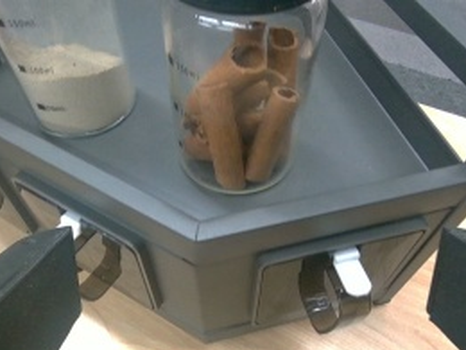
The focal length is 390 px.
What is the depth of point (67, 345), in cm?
26.7
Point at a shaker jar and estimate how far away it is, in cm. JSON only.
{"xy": [242, 42], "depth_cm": 12.7}
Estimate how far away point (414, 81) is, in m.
1.508
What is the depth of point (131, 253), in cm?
17.7
